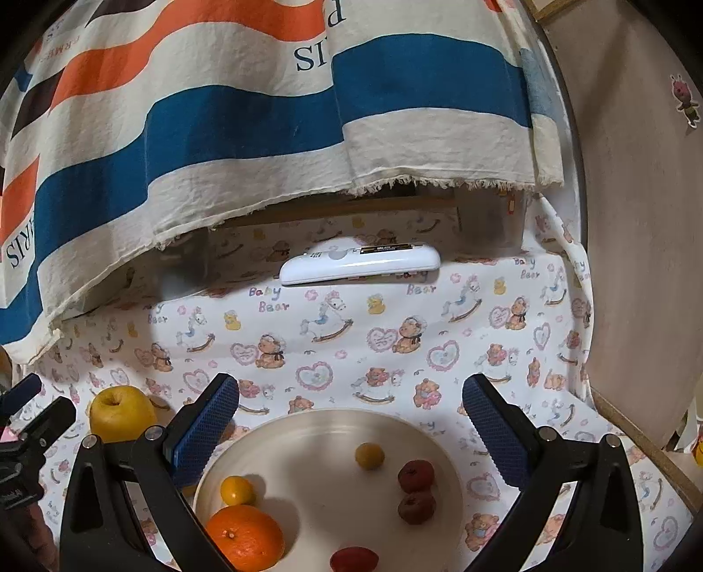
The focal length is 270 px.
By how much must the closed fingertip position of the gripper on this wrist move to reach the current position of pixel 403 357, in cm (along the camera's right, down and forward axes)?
(4.9, 2.3, 12.7)

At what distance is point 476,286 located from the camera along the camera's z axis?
243 mm

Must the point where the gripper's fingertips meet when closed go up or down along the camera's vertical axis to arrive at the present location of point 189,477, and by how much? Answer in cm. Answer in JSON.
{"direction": "down", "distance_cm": 1.8}

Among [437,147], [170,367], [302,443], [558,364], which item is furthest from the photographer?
[558,364]

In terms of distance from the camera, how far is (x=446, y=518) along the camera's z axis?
0.404 feet

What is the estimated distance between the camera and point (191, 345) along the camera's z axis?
0.764 ft

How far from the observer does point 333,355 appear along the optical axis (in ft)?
0.820

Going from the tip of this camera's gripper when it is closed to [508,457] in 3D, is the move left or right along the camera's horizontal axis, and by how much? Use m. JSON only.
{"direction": "right", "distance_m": 0.047}

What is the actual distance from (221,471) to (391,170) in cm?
26.5

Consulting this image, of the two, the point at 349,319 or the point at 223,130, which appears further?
the point at 349,319

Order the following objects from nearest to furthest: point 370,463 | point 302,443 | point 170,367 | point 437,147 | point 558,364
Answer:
point 437,147 → point 370,463 → point 302,443 → point 170,367 → point 558,364

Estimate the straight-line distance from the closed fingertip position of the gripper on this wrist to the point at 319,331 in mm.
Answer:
115

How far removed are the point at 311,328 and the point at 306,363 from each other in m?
0.038

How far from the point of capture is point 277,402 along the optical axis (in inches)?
10.23

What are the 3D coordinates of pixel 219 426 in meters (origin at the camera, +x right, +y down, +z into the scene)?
(-0.049, 0.048, 0.084)

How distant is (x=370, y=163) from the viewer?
16.9cm

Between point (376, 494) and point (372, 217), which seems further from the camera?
point (372, 217)

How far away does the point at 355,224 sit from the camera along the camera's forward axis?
34.4 cm

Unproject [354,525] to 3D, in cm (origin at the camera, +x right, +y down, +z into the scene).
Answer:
(0.2, 16.1, 14.0)

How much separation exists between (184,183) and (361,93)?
13.8 centimetres

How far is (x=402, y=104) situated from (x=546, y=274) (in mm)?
236

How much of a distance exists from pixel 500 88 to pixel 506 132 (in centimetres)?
3.7

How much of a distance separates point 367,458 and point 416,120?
0.250 metres

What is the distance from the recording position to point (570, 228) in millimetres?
239

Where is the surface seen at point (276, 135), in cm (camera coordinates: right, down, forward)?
(-7.1, -15.1, 21.4)

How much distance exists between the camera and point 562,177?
0.150 metres

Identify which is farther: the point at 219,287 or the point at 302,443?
the point at 219,287
